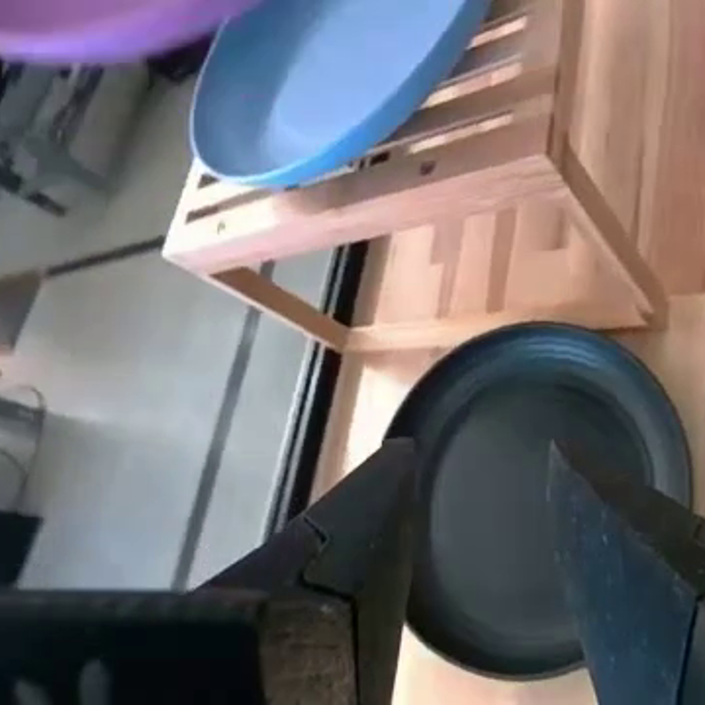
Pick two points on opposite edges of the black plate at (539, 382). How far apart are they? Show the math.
Physical span ≈ 19.6 cm
Opposite edges: (420, 638), (619, 345)
Span in pixels = sqrt((619 - 420)^2 + (638 - 345)^2) = 354 px
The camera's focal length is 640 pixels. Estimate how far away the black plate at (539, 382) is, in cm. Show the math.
Depth = focal length * physical span / span in pixels = 640 * 19.6 / 354 = 35.4 cm
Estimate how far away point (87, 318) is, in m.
2.859
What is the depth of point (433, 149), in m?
0.273
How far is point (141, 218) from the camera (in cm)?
292.3
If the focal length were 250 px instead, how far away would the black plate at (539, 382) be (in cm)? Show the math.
Depth = focal length * physical span / span in pixels = 250 * 19.6 / 354 = 13.8 cm
